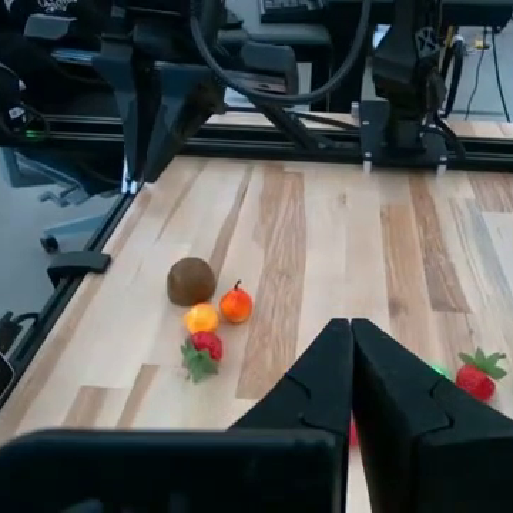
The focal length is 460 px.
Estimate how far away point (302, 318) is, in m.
0.452
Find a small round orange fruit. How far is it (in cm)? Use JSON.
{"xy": [235, 301], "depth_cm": 43.5}
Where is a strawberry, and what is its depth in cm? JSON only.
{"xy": [475, 376], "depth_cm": 37.4}
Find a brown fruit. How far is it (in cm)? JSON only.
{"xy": [190, 277], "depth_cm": 45.1}
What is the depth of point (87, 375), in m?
0.395
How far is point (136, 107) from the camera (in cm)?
30.6
